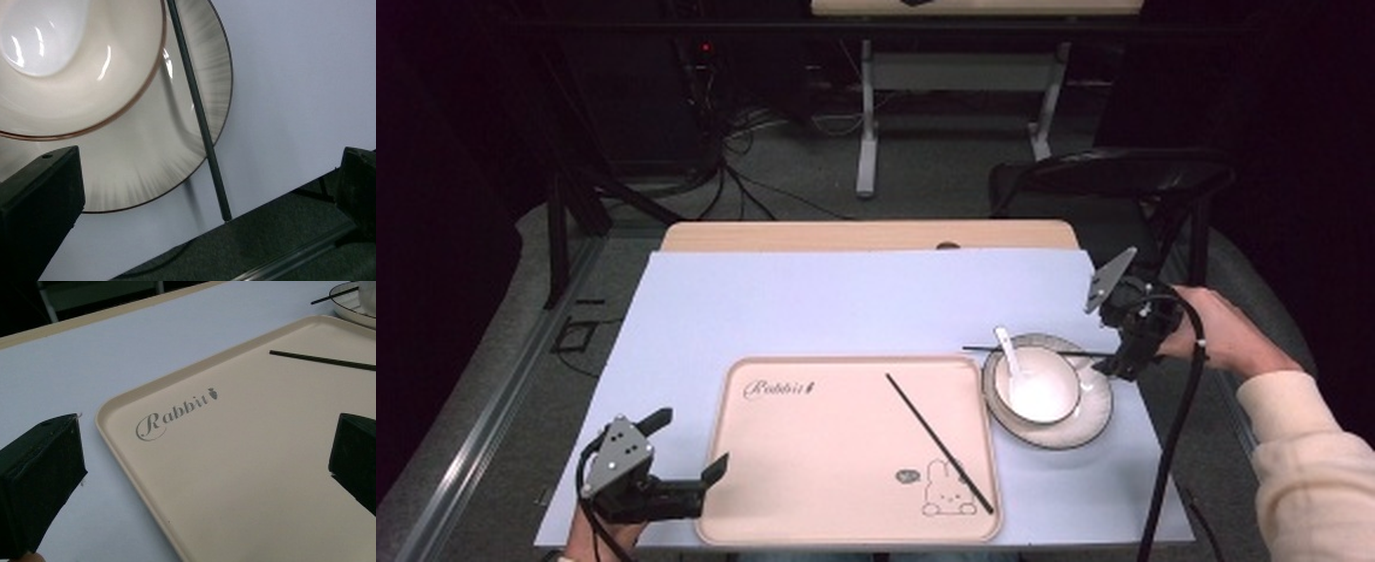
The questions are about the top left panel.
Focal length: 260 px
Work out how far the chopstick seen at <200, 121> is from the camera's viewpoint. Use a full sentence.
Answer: Relative to the camera, the chopstick seen at <200, 121> sits at a depth of 0.184 metres.
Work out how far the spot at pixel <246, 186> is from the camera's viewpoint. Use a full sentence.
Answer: Relative to the camera, the spot at pixel <246, 186> sits at a depth of 0.236 metres.
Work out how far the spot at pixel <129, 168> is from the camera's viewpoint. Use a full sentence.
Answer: Relative to the camera, the spot at pixel <129, 168> sits at a depth of 0.197 metres.
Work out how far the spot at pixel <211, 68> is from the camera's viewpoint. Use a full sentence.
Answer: Relative to the camera, the spot at pixel <211, 68> sits at a depth of 0.195 metres.
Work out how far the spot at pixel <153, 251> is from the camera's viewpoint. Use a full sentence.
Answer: Relative to the camera, the spot at pixel <153, 251> sits at a depth of 0.219 metres.
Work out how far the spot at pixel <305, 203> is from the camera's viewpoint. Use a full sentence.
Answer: Relative to the camera, the spot at pixel <305, 203> sits at a depth of 1.096 metres.
